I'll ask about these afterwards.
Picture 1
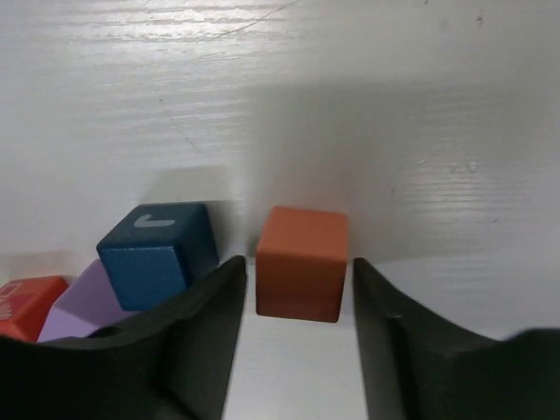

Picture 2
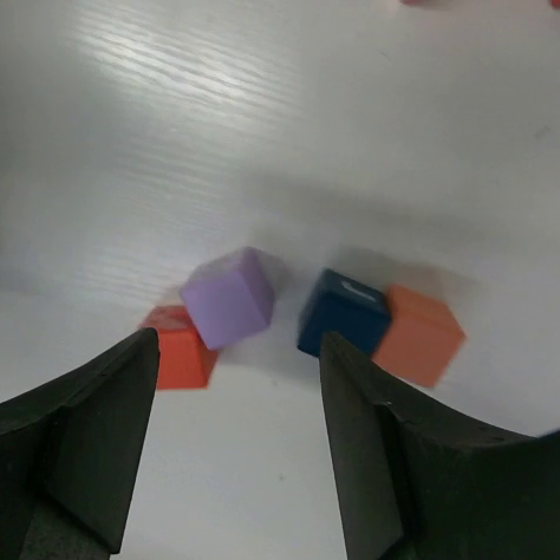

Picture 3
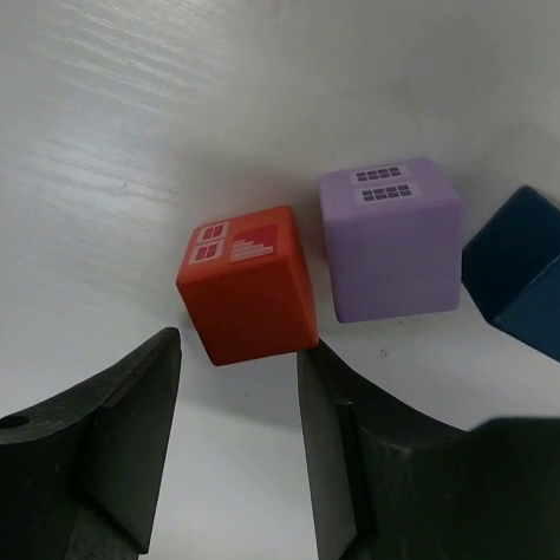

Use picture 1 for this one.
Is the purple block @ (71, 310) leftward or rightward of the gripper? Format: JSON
{"result": "left"}
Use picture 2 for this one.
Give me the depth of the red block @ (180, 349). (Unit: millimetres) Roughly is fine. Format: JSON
{"result_mm": 203}
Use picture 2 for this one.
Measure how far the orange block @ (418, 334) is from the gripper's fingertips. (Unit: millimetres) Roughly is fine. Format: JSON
{"result_mm": 81}
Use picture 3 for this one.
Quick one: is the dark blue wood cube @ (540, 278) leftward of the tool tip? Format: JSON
{"result": false}
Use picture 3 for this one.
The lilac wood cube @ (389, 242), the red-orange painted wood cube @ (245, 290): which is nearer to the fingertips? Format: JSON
{"result": "red-orange painted wood cube"}
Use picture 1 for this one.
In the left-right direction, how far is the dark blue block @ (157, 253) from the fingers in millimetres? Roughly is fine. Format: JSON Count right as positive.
{"right_mm": -45}
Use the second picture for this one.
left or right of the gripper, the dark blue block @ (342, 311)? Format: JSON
{"result": "right"}
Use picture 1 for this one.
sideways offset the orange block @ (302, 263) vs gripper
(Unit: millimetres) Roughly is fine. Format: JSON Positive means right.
{"right_mm": 3}
